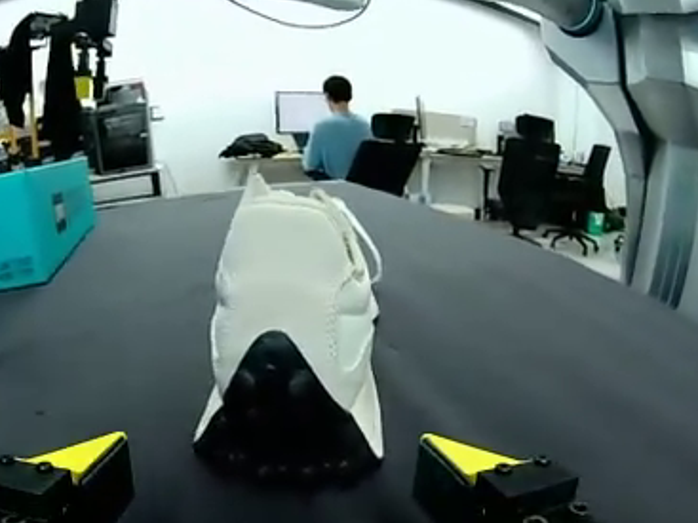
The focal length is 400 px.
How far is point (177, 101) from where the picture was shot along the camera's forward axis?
8.930ft

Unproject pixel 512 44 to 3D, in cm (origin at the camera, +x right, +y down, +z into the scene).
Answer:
(196.7, -245.7, 385.5)

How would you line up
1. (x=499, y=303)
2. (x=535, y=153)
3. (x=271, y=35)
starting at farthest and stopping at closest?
(x=271, y=35), (x=535, y=153), (x=499, y=303)

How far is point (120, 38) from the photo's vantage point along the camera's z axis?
7.834 feet

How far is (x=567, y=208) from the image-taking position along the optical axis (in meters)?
3.558

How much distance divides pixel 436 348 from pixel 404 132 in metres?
1.981

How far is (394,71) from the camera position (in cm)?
339.6

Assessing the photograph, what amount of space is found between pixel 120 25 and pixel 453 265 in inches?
126.50

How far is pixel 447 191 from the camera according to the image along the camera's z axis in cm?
373.4

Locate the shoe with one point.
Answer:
(290,309)

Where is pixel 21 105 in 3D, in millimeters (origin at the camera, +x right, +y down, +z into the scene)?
(-1800, -958, 1601)

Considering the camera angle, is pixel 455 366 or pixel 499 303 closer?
pixel 455 366

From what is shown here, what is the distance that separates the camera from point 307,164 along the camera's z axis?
2.524 m

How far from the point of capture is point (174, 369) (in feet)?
0.783

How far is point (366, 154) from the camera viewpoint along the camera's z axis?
2.147 metres

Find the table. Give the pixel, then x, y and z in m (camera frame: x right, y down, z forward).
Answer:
(584, 375), at (0.172, 0.076, 0.244)

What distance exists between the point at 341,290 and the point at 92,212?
70.9 centimetres

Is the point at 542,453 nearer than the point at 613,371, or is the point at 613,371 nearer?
the point at 542,453

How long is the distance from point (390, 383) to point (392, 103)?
141.45 inches
